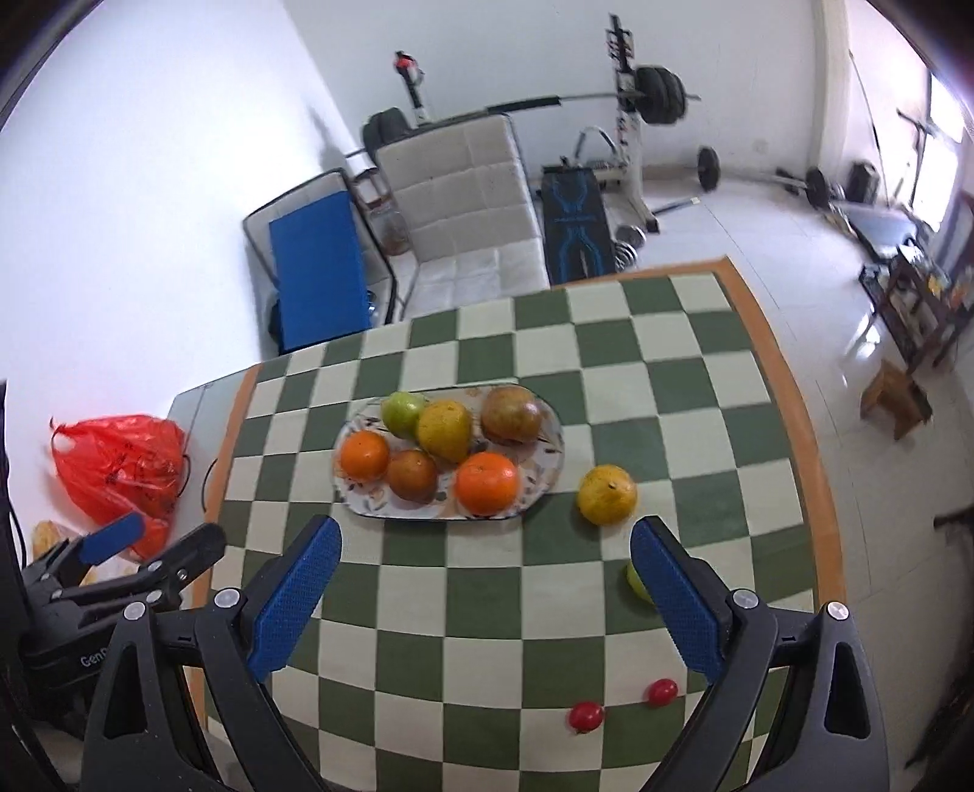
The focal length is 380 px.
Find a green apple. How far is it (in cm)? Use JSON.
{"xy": [400, 410], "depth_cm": 40.4}
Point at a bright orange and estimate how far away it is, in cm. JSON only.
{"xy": [488, 479], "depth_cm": 34.3}
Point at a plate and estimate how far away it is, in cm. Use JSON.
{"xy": [539, 460], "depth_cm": 38.7}
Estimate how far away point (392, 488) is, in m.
0.378
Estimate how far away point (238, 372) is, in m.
0.641
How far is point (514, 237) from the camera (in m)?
1.046
